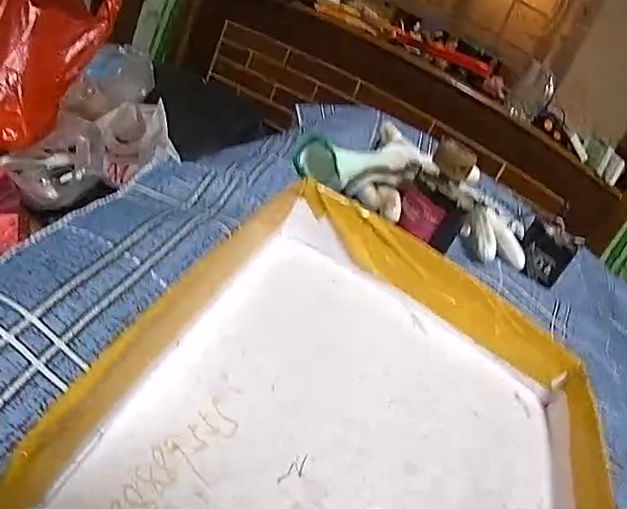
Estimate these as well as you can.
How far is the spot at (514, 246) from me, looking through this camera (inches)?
Somewhere near 19.4 inches.
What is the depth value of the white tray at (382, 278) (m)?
Close to 0.354 meters.
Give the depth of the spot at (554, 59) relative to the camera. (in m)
Its depth is about 1.307 meters.
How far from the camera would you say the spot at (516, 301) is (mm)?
459 millimeters.
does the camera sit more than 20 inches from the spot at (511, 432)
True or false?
false
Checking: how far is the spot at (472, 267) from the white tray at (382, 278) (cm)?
Straight line: 15.2 centimeters.
